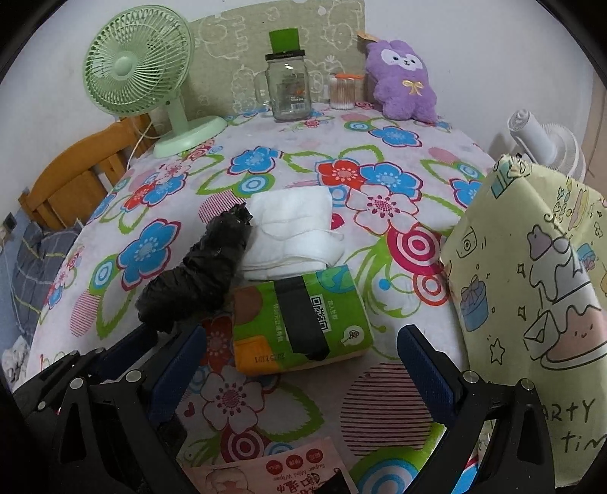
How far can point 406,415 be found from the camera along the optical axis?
0.100m

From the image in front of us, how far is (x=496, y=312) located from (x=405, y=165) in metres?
0.218

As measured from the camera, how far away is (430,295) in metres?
0.144

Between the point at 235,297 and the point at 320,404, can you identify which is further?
the point at 235,297

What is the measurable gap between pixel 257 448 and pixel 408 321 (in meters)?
0.119

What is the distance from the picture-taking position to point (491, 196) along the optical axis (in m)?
0.083

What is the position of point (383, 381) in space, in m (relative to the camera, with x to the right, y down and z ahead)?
(0.047, 0.069, 0.115)

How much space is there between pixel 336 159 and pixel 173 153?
1.021 ft

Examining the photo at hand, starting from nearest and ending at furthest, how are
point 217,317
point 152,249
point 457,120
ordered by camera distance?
point 217,317 < point 152,249 < point 457,120

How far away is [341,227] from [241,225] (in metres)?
0.084

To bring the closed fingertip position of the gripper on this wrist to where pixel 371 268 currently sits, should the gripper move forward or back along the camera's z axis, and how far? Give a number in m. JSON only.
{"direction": "forward", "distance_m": 0.034}

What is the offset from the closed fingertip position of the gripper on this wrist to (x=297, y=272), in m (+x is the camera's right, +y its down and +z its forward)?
(-0.003, -0.029, 0.014)

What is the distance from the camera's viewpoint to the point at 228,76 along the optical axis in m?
0.397

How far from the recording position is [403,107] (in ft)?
1.101

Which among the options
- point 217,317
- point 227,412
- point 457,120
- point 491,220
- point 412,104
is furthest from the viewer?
point 457,120

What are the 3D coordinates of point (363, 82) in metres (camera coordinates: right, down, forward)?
(0.143, -0.414, 0.414)

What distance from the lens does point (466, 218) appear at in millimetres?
109

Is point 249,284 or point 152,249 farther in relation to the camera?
point 152,249

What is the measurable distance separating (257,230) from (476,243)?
0.144 m

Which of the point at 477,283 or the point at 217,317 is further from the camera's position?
the point at 217,317

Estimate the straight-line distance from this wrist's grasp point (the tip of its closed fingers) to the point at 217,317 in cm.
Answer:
6.4

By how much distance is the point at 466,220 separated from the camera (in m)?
0.110

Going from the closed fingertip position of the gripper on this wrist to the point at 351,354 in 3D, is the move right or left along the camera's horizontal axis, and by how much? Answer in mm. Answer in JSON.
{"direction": "right", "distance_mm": 24}

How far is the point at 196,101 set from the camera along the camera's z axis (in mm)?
433

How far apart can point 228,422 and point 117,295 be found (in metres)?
0.162

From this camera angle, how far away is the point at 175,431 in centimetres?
6.1

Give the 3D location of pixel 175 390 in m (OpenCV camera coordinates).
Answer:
(-0.050, 0.051, 0.072)
